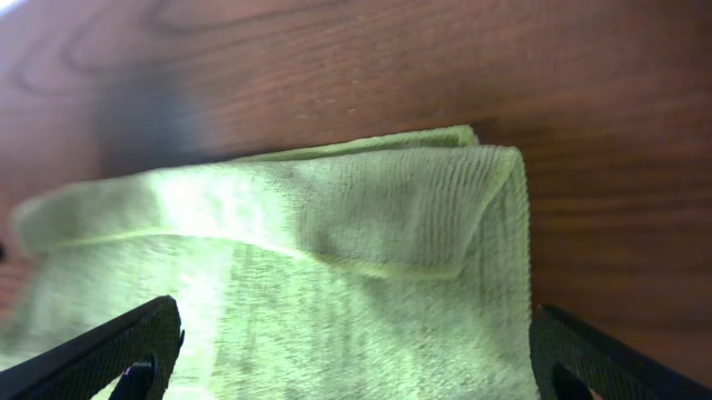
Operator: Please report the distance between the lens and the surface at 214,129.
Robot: 8.2 in
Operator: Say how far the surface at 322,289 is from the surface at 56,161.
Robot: 10.3 in
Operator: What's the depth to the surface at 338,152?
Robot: 6.6 in
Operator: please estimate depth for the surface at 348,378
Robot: 5.6 in
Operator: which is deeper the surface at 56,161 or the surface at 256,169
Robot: The surface at 56,161
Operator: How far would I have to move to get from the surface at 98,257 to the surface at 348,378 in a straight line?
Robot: 6.8 in
